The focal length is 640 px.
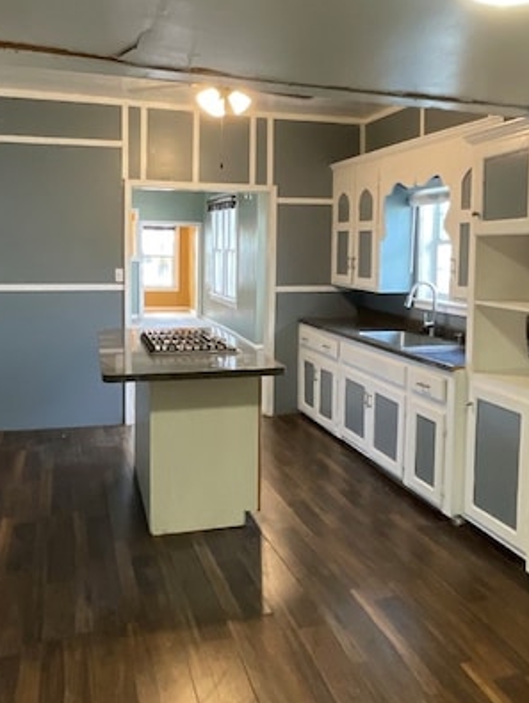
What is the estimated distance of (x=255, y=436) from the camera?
3.49 meters

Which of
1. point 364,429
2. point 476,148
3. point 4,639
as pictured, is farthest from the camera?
point 364,429

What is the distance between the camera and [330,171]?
5.62 meters

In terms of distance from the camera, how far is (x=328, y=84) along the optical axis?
249 cm

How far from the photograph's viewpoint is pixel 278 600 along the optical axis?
9.35ft

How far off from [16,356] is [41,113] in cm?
193

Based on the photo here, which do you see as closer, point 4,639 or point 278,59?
point 278,59

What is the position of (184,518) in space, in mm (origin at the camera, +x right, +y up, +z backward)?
(-424, -866, -3465)

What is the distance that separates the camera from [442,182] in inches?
166

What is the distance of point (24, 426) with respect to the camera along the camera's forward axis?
5168 mm

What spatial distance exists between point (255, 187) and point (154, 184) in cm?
89

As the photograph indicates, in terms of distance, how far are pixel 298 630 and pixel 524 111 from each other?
95.5 inches

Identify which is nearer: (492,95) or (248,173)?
(492,95)

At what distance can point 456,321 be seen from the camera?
4.69 meters

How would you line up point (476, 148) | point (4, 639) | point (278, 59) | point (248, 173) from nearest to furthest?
point (278, 59), point (4, 639), point (476, 148), point (248, 173)

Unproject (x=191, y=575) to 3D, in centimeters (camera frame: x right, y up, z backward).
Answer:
(-34, -102, -305)

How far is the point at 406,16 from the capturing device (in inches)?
67.8

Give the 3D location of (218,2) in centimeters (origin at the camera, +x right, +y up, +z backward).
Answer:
(-12, 94, -163)

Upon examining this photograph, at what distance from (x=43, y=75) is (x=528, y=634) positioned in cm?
438

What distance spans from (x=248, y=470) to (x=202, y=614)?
0.91 meters

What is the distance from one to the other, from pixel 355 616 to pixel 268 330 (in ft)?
10.6

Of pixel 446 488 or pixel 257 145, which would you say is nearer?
pixel 446 488

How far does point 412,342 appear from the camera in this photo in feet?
14.9
